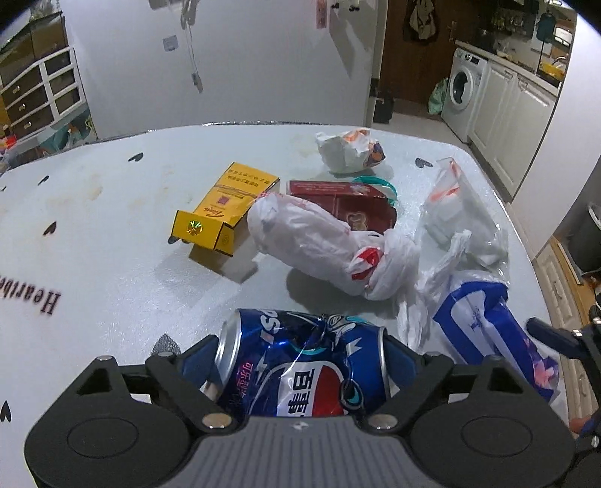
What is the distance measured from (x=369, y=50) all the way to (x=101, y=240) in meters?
0.872

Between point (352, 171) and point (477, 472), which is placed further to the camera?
point (352, 171)

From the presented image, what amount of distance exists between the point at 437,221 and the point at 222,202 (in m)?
0.197

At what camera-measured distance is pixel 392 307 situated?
207 mm

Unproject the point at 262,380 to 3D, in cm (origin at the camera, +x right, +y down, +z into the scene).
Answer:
(-1.7, 4.5, 11.3)

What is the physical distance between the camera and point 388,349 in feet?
0.399

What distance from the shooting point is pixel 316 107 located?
0.832 metres

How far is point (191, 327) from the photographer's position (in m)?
0.199

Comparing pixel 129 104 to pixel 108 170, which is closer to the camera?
pixel 108 170

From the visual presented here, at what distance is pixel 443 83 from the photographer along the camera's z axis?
2.018 m

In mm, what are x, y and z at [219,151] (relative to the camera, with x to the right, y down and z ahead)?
(-114, -168, 347)

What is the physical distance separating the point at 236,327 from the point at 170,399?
0.186 ft

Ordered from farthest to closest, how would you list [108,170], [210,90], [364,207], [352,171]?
[210,90] → [108,170] → [352,171] → [364,207]

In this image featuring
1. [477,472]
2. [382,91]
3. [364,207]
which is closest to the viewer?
[477,472]

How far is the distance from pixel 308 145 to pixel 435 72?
2911mm

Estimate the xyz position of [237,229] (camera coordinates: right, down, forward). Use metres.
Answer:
(-0.061, -0.042, 0.258)

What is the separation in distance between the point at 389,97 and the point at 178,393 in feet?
8.390

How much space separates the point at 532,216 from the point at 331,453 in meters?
1.729

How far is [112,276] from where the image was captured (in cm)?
22.5

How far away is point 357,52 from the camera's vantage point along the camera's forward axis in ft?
2.138

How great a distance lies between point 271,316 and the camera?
13.0 centimetres

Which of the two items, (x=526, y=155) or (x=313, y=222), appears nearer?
(x=313, y=222)

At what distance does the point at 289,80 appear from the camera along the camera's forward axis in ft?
2.484
